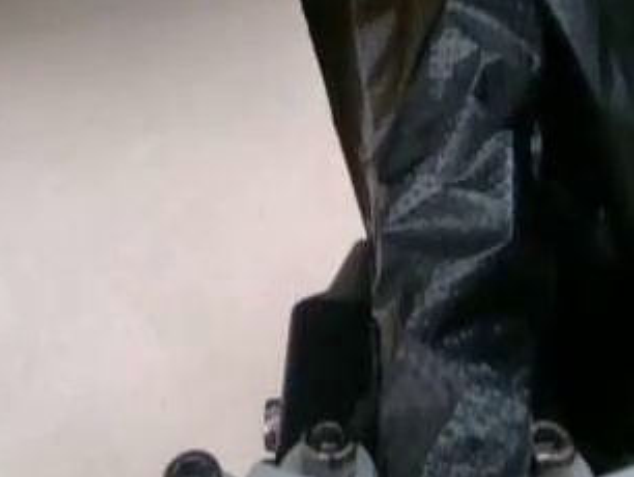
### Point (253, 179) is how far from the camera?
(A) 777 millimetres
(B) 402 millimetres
B

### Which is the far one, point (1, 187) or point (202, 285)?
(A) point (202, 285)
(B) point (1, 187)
A

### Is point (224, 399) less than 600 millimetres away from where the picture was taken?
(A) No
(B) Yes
B

